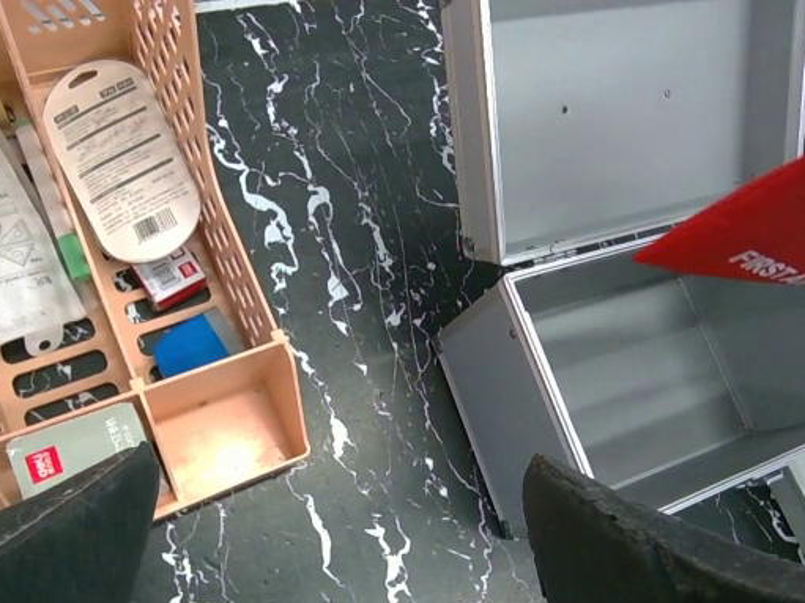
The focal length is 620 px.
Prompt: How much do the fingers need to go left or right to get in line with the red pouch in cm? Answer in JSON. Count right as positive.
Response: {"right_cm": 22.0}

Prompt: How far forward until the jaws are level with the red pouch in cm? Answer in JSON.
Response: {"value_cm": 17.2}

